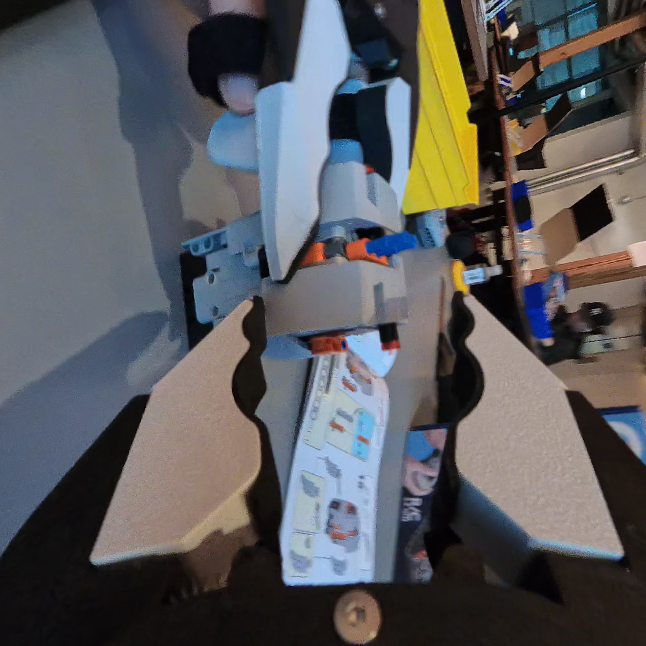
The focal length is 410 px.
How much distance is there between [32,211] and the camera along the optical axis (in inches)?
6.74

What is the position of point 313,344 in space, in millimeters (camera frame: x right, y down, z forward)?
(-2, 10, 181)

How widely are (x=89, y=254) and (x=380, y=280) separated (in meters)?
0.126

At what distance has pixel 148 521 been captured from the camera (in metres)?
0.068

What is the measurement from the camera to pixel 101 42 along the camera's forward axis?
0.211 metres

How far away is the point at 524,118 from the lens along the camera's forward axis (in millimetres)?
3764

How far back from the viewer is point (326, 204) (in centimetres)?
15.6

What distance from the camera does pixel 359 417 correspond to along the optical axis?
1.130ft

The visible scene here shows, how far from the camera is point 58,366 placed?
16.8 cm

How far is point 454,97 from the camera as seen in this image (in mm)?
612

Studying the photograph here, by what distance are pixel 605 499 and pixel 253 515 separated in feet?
0.196

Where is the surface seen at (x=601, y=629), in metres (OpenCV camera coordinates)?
(0.036, 0.039, 0.048)

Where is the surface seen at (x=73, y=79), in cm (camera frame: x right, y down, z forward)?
(-10.7, -10.7, 19.5)

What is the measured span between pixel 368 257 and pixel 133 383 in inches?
4.71

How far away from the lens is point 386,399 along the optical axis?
39.0 cm

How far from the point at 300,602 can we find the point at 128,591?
0.025 m
